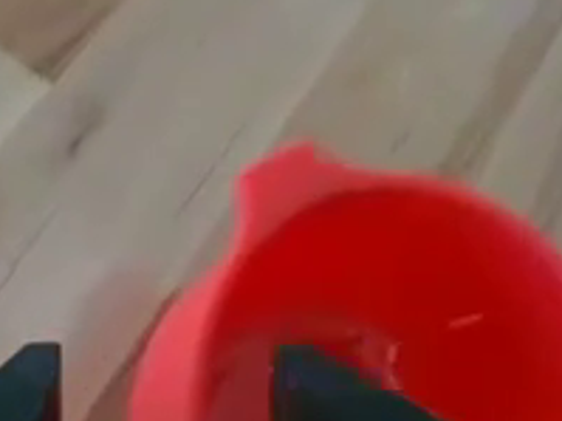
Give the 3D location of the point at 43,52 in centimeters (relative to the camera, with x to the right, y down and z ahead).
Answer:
(-4.8, -3.2, 18.2)

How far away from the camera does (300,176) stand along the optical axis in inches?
5.61

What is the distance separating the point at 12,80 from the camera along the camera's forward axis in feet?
0.582

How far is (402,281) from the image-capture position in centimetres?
16.6

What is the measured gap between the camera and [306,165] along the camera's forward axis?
0.471 feet

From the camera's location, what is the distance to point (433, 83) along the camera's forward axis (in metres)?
0.226

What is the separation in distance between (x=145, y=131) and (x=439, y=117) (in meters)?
0.073

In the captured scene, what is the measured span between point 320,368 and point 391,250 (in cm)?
6.2

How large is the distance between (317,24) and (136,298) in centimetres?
8.1

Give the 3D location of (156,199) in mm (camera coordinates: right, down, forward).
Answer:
(-25, -2, 184)

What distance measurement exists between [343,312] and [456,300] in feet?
0.063

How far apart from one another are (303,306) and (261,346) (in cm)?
1.1

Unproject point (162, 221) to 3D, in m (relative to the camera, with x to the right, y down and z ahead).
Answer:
(-0.024, 0.002, 0.183)

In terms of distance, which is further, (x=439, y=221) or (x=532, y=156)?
(x=532, y=156)

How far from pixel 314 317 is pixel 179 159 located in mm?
45

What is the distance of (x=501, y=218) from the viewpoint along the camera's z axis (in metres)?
0.157

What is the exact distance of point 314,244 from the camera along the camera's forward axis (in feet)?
0.500

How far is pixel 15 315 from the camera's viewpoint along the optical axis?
163 mm

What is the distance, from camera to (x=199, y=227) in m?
0.186

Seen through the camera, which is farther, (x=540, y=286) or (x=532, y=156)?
(x=532, y=156)
